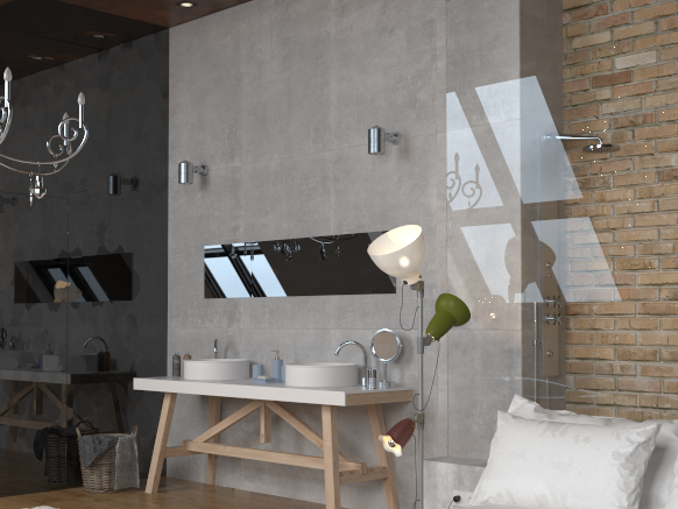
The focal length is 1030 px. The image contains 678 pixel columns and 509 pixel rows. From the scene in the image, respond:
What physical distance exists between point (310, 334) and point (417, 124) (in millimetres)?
1535

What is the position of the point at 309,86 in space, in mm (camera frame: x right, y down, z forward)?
(-192, -1086, 6734)

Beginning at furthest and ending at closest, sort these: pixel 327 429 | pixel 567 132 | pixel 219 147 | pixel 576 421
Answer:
1. pixel 219 147
2. pixel 327 429
3. pixel 567 132
4. pixel 576 421

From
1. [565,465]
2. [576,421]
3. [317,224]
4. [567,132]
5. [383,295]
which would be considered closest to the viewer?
[565,465]

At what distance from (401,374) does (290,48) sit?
2.33 metres

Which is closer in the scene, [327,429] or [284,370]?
[327,429]

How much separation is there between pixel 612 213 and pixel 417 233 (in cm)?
85

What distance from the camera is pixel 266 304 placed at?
6936 mm

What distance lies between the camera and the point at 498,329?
4.81 meters

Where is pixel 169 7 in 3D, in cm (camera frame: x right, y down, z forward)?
(-120, -174, 735)

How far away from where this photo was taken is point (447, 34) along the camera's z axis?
512 cm

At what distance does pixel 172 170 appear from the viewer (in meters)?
7.75

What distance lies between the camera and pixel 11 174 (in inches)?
271

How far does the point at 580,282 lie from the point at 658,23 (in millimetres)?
1132

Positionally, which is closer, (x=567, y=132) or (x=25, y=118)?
(x=567, y=132)

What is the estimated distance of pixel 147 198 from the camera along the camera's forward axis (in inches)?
301

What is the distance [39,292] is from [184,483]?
1.68 metres

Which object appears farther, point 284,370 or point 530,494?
point 284,370

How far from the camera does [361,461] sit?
6247 mm

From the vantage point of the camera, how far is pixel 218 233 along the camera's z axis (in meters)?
7.33

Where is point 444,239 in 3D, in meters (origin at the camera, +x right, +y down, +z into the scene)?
(0.60, -0.09, 5.88)

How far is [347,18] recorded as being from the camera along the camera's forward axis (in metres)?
6.51

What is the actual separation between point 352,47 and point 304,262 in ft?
4.57
